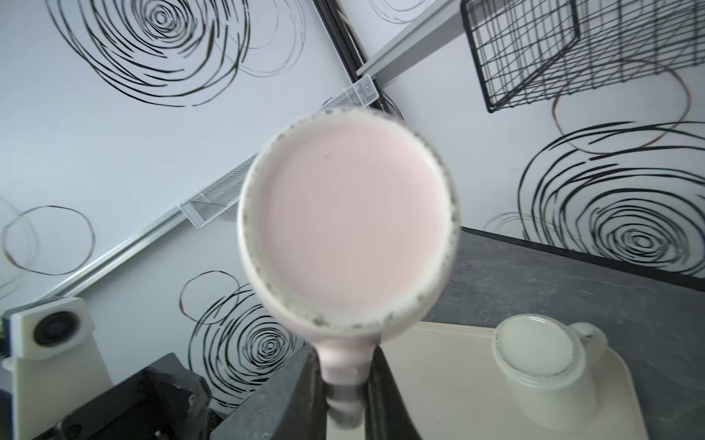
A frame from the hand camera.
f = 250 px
So how far away from us is the white mug @ (349, 209) in this picture? Give it in mm. Tell me briefly.
The distance between the lens and the white mug @ (349, 209) is 57mm.
Distance of the handle @ (593, 338) from the lens? Give it in mm. Tell me briefly.
The handle @ (593, 338) has a depth from the camera of 265mm.
Set the gripper width for the white mug @ (349, 209): how wide is it? Give it in mm. Tell me briefly.
Side to side, the width of the white mug @ (349, 209) is about 50mm.
